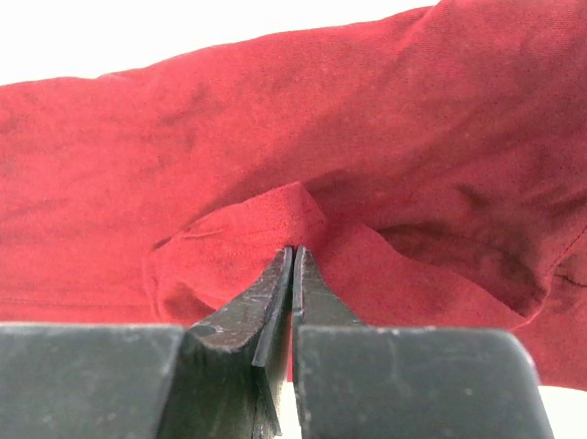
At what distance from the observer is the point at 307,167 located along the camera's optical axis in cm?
20.1

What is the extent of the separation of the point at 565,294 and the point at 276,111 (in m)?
0.174

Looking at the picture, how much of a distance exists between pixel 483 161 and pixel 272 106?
0.102 meters

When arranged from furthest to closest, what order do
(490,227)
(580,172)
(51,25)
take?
(51,25) → (490,227) → (580,172)

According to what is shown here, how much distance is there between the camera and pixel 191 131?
0.208 metres

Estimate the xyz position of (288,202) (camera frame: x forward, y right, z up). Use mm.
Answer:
(174, -2, 7)

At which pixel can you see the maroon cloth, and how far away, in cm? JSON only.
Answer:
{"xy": [261, 223], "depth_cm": 17.9}

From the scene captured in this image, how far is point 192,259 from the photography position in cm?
20.1

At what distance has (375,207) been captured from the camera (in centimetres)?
20.0

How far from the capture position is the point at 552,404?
237 millimetres

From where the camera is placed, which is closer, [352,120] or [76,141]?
[352,120]

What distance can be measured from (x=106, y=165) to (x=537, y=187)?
0.222 meters

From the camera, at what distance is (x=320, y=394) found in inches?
1.21

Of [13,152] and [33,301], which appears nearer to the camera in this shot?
[13,152]

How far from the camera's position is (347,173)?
0.649ft

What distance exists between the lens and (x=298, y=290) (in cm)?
10.2

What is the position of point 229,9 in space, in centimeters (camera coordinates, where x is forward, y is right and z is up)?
(19.5, -3.2, 10.5)

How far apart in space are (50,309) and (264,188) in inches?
6.84
